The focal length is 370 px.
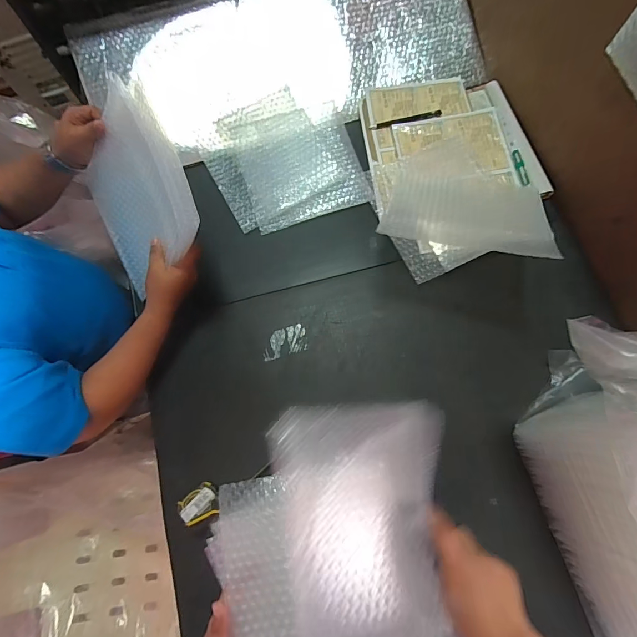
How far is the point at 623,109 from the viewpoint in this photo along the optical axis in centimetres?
50.8

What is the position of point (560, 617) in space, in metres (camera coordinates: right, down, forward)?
(0.330, 0.408, 0.498)

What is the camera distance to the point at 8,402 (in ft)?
1.534

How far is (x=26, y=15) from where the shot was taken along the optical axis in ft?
2.159

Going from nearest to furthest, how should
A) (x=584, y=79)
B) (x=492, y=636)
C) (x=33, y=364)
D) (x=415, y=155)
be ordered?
(x=492, y=636), (x=33, y=364), (x=584, y=79), (x=415, y=155)

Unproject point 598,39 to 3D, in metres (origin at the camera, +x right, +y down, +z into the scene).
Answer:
(0.404, -0.401, 0.526)

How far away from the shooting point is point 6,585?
0.712m

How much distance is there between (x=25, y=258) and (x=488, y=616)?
0.751 metres

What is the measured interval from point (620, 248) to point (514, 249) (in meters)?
0.182

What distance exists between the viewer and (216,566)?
0.490m

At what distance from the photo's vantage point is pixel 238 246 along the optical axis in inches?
27.50

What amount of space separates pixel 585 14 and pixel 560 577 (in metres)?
0.813

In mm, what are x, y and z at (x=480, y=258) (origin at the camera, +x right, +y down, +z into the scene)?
(285, -105, 644)

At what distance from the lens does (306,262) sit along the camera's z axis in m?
0.709

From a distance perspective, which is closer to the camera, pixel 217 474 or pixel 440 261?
pixel 217 474

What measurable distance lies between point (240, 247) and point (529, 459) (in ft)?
1.975

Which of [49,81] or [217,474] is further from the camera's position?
[49,81]

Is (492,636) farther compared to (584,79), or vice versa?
(584,79)

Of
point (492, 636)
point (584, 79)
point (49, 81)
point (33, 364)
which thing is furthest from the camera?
point (49, 81)

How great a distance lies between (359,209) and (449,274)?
209 mm

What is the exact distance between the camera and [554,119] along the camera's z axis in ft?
2.050

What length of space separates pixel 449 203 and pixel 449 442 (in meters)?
0.426

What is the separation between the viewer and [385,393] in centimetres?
60.6
